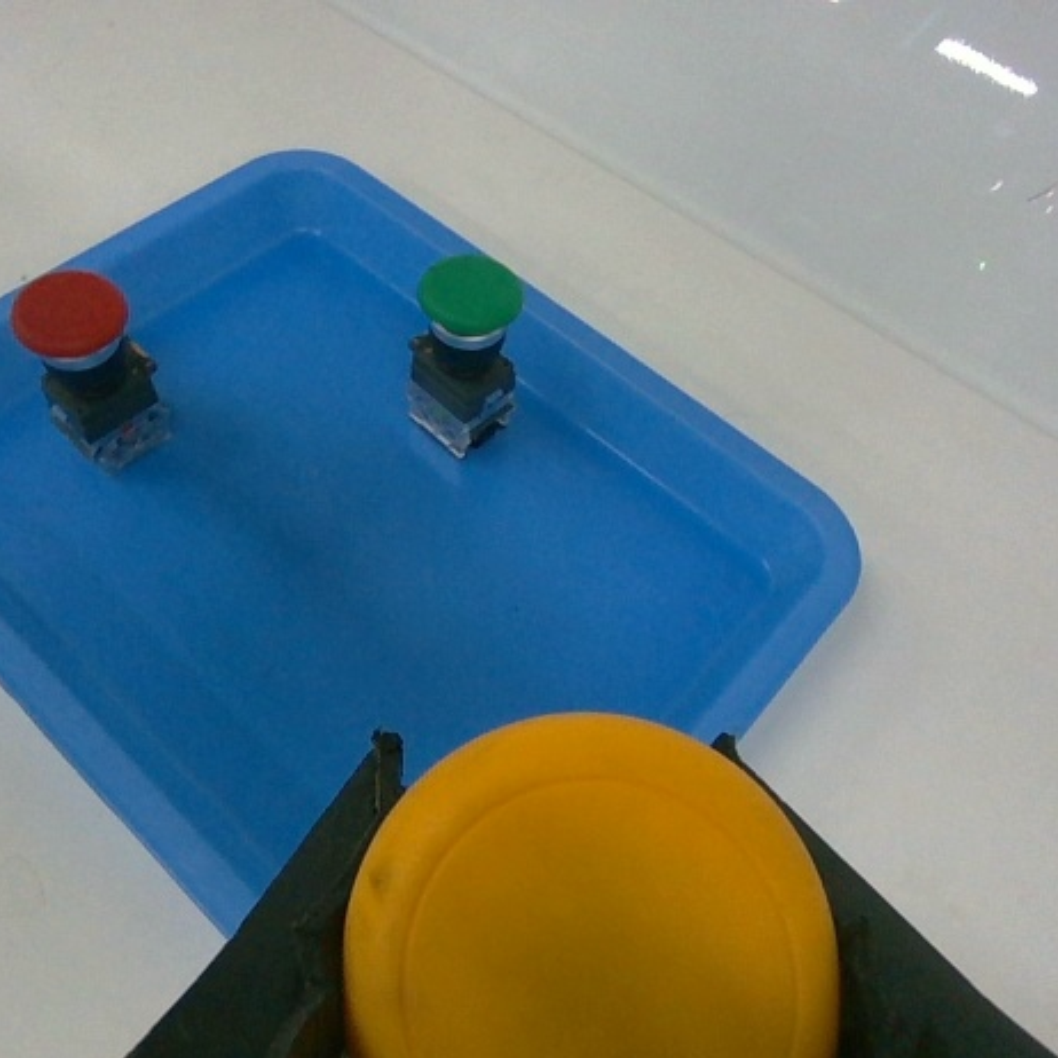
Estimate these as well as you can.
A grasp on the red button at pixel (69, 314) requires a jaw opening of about 1.5 inches.
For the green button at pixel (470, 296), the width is 1.5 inches.
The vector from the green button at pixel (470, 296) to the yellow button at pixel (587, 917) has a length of 11.2 inches.
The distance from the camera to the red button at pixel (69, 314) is 12.1 inches.
